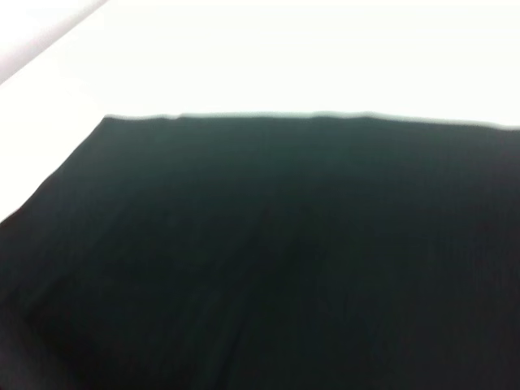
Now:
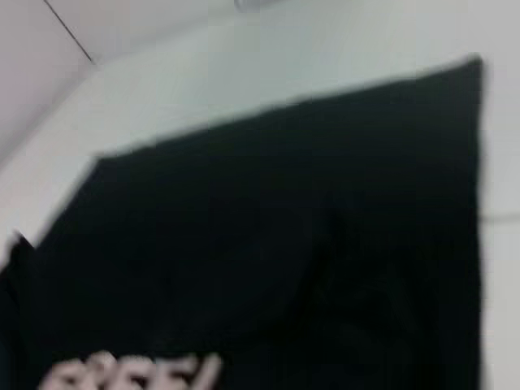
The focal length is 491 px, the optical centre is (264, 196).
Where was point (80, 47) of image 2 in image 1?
out of view
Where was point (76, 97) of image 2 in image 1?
[77, 30]
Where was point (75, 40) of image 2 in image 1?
out of view
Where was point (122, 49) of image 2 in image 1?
out of view
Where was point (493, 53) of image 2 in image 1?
out of view
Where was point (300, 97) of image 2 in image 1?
[352, 112]
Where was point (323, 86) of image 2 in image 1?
[382, 108]
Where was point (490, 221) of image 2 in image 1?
out of view
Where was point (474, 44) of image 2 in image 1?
out of view
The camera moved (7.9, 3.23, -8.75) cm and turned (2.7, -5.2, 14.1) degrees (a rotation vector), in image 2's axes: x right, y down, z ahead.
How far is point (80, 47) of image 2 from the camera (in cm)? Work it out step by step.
Match in image 1: out of view, so can't triangulate
Depth ≈ 109.3 cm
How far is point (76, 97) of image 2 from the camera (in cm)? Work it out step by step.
Match in image 1: (77, 30)
Lens distortion: small
Without the rotation = (77, 30) rotated by (-2.7, 5.2, -14.1) degrees = (98, 103)
Disparity in x = 98 - 76 = 22 px
Pixels from centre = 98 - 264 = -166 px
Depth = (focal length · move right - pixels from centre · move ahead) / disparity = (491 · 7.9 - (-166) · (-8.75)) / 22 = (3878.9 - 1452.5) / 22 = 2426.4 / 22 = 110.3 cm
